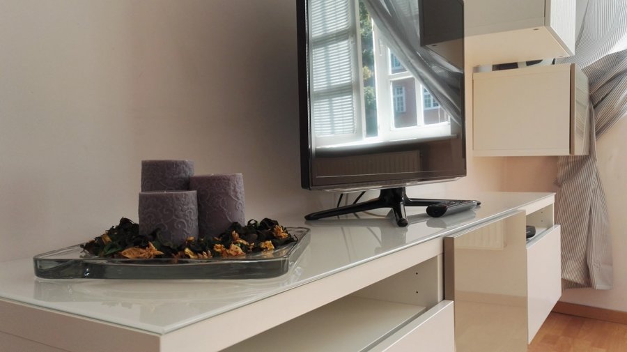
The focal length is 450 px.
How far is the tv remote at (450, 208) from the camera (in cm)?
112.6
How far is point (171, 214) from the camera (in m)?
0.532
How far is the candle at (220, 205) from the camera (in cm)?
61.9
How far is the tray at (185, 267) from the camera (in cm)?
62.0
